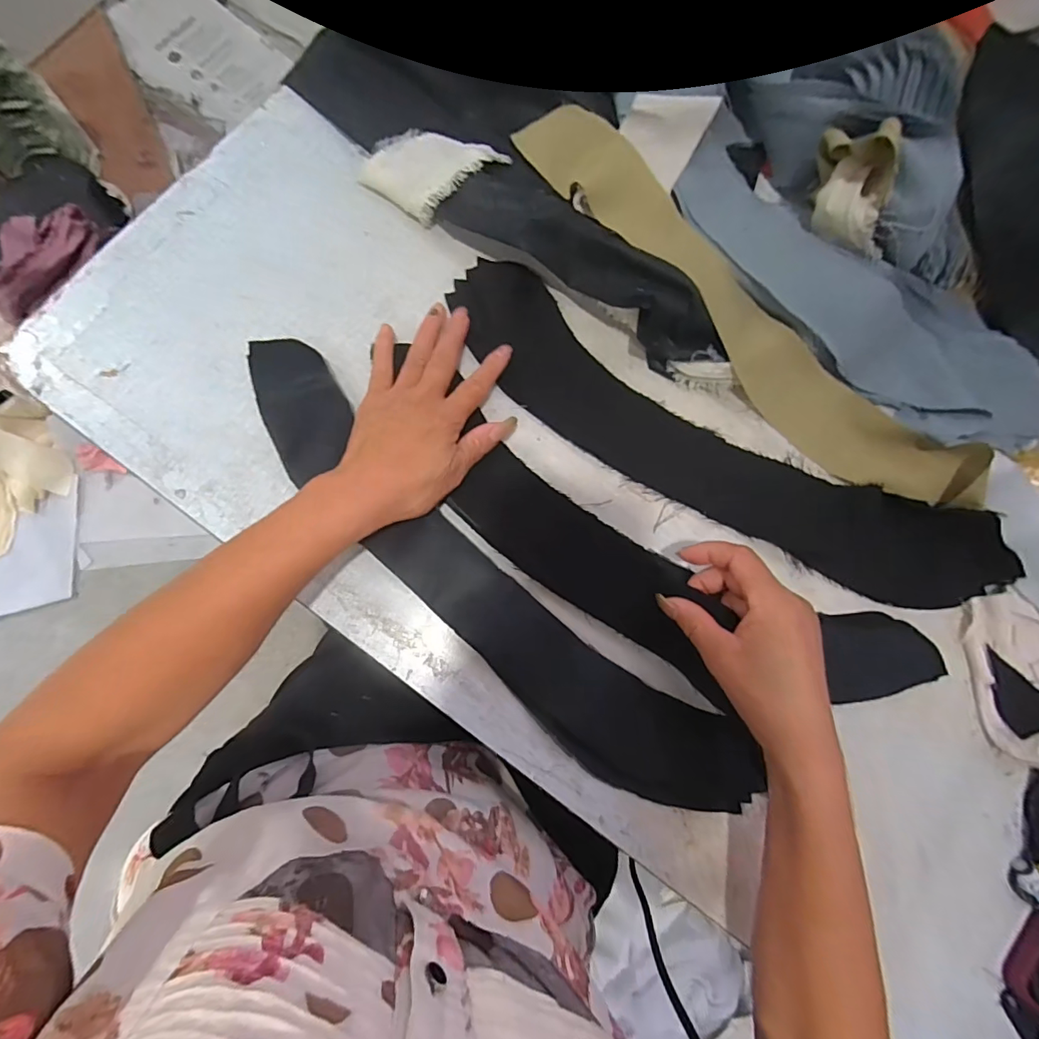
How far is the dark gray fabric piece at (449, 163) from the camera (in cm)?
37.0
